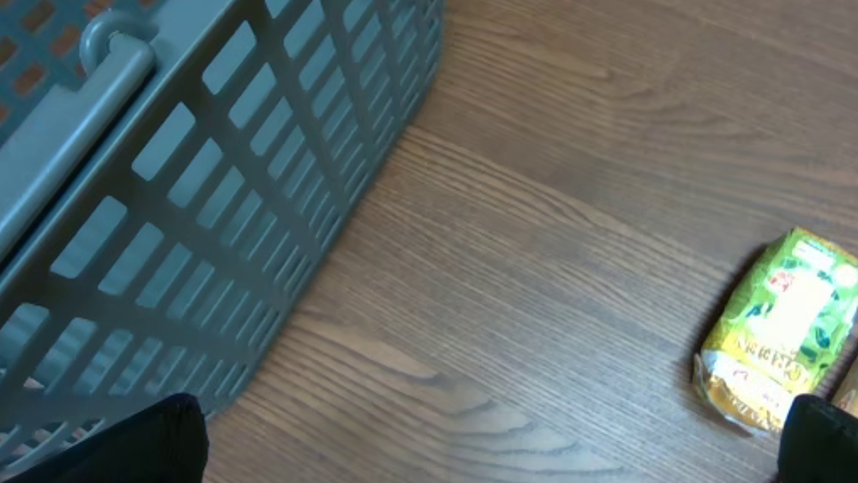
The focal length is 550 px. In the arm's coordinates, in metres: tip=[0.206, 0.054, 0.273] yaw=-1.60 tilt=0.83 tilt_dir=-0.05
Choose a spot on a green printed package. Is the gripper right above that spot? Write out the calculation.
Green printed package: at (772, 348)
Where the gripper would land: (470, 442)
Gap right in the image ≈ 0.191 m
Gap up in the image ≈ 0.058 m
Image right, in the arm's axes = (cos(yaw), sin(yaw)) = (cos(-1.60), sin(-1.60)) = (-0.029, -1.000)
Image up, in the arm's axes = (-sin(yaw), cos(yaw)) = (1.000, -0.029)
Move = gap right × image right + gap up × image up = 0.191 × (-0.029, -1.000) + 0.058 × (1.000, -0.029) = (0.052, -0.193) m
Target = tip + move = (0.206, 0.054) + (0.052, -0.193) = (0.258, -0.139) m
Distance to move = √(0.052² + (-0.193)²) = 0.200 m
Lined up (within 0.02 m)? 0.200 ≥ 0.02, so no
